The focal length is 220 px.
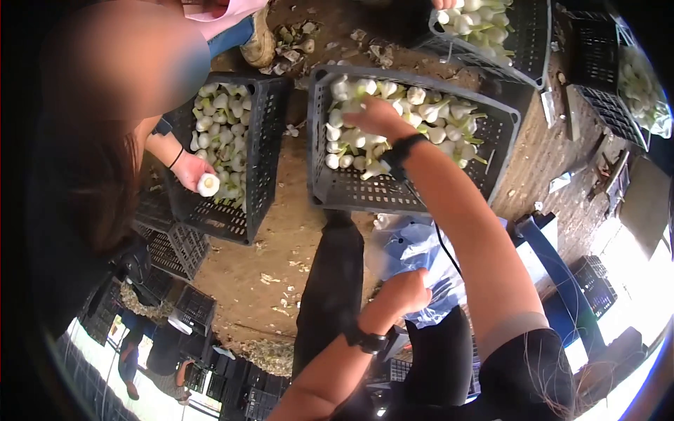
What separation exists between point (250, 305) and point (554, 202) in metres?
1.747

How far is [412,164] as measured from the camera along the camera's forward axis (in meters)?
0.320

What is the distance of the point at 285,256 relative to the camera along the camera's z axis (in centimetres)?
91.9

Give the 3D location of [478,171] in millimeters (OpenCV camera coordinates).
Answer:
(330, -118, 510)

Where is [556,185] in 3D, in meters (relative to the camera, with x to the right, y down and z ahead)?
(0.766, -0.113, 0.554)

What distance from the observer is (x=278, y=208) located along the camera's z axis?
0.759 metres

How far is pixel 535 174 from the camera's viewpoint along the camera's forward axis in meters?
0.537

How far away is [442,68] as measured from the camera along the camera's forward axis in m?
0.467

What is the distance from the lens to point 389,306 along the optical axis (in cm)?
31.9

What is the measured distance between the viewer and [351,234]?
0.636m

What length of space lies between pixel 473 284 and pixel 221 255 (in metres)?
1.089

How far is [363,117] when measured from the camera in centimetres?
36.4

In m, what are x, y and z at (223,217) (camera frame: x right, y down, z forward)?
(-0.412, 0.007, 0.580)

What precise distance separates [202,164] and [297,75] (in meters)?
0.337

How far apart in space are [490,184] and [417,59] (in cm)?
38.3

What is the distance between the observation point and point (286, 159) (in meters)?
0.642
